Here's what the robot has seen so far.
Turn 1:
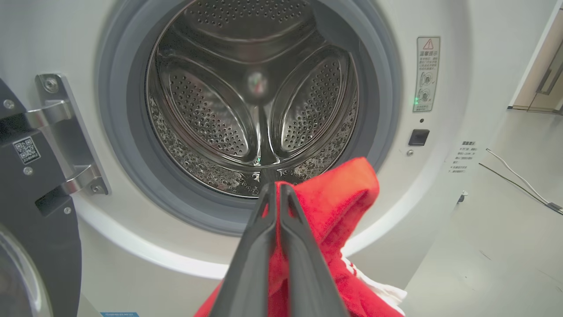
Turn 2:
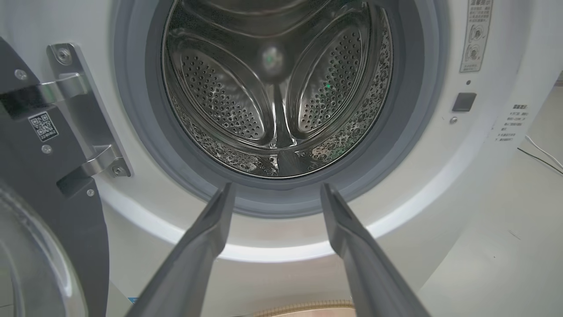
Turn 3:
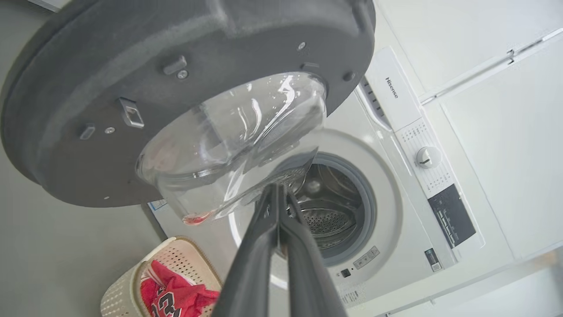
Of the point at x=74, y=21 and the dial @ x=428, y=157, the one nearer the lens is the point at x=74, y=21.
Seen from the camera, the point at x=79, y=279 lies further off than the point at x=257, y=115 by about 229 millimetres.
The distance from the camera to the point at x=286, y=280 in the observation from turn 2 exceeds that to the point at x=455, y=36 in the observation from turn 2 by 164 millimetres.
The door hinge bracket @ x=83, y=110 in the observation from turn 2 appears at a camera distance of 192 millimetres.
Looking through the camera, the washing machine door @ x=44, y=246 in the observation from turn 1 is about 177 millimetres away.
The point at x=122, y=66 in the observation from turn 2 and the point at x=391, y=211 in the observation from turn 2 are 359 millimetres apart.
